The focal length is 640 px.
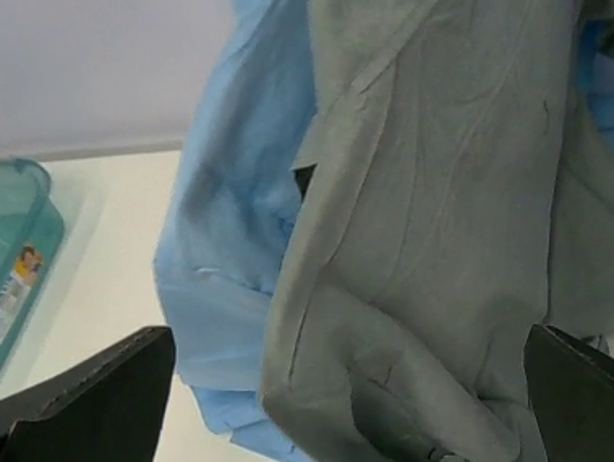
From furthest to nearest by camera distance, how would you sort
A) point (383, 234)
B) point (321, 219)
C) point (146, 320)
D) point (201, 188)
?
1. point (146, 320)
2. point (201, 188)
3. point (383, 234)
4. point (321, 219)

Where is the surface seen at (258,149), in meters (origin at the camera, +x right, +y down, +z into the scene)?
(-0.025, -0.043, 0.342)

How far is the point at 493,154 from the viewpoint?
363 mm

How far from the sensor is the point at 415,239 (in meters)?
0.301

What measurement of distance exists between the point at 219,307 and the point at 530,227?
225 millimetres

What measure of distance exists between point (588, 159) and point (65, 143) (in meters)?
0.765

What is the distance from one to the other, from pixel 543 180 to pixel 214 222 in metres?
0.260

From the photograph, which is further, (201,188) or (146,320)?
(146,320)

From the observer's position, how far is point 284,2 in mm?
322

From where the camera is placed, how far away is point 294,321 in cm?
24.9

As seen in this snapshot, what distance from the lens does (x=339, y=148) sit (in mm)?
248

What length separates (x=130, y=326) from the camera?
2.523 feet

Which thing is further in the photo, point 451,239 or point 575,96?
point 575,96

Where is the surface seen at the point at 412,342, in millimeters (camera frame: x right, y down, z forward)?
(53, 56, 312)

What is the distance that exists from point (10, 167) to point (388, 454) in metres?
0.731

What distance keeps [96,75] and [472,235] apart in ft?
2.158

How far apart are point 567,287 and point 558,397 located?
47.0 centimetres

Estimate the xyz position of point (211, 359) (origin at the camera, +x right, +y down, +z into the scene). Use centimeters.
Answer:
(-7.1, 9.6, 47.7)

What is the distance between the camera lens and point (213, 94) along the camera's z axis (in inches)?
12.67

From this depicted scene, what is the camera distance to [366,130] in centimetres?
25.2

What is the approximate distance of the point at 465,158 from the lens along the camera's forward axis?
335mm

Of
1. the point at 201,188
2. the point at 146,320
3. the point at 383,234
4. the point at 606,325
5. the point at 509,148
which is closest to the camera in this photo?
the point at 383,234
